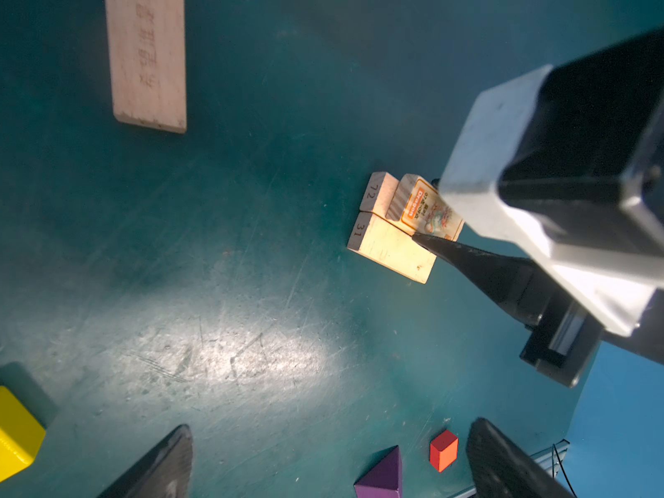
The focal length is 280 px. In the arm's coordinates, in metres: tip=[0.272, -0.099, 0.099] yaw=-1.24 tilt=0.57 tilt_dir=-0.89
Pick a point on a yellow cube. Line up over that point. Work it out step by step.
Yellow cube: pixel (3, 443)
Going straight down, the gripper lands at: (247, 328)
Error right in the picture: about -0.102 m
Error up in the picture: about -0.014 m
Picture right, in the arm's axes = (cos(yaw), sin(yaw)) = (cos(-1.24), sin(-1.24)) = (0.325, -0.946)
Picture up, in the arm's axes = (-sin(yaw), cos(yaw)) = (0.946, 0.325)
Move = error right * picture right + error up * picture up = -0.102 * (0.325, -0.946) + (-0.014) * (0.946, 0.325) = (-0.046, 0.092) m
New position = tip + move = (0.272, -0.099) + (-0.046, 0.092) = (0.226, -0.007) m
Distance to move = sqrt((-0.046)^2 + 0.092^2) = 0.103 m
Lined up before moving (within 0.02 m)? 0.103 >= 0.02, so no
